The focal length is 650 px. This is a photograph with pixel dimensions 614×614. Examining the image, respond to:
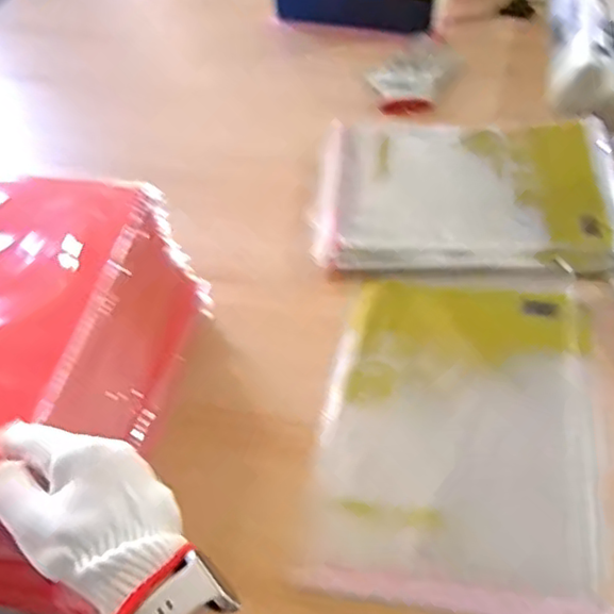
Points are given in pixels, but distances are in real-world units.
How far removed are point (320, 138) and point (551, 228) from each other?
11.97 inches

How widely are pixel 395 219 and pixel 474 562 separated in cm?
36.9

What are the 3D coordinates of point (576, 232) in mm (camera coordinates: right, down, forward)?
(291, -80, 686)

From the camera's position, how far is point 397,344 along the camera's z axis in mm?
628

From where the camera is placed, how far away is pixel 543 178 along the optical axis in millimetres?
754

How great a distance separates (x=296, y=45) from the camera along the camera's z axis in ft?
3.264

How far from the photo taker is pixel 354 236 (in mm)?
703

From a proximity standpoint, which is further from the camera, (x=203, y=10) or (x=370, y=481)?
(x=203, y=10)

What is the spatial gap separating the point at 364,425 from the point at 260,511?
11.7 cm

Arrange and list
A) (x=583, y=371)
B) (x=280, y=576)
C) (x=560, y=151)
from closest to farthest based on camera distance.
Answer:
1. (x=280, y=576)
2. (x=583, y=371)
3. (x=560, y=151)

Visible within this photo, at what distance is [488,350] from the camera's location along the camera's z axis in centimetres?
61.6

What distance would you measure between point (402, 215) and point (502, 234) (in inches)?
4.39

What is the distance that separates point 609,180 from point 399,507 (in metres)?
0.451

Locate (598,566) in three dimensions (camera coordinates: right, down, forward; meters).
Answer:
(0.220, 0.196, 0.469)

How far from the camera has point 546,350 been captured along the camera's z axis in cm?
60.9

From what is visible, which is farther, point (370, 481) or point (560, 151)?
point (560, 151)

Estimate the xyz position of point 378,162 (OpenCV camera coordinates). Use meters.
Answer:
(0.086, -0.171, 0.773)

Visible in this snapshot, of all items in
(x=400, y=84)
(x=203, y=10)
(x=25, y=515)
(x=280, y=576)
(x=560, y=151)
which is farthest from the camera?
(x=203, y=10)

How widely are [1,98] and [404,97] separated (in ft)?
1.888

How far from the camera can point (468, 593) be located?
1.611 feet

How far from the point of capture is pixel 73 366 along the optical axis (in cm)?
44.8

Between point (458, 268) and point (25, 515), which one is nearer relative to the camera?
point (25, 515)

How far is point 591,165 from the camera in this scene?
735mm
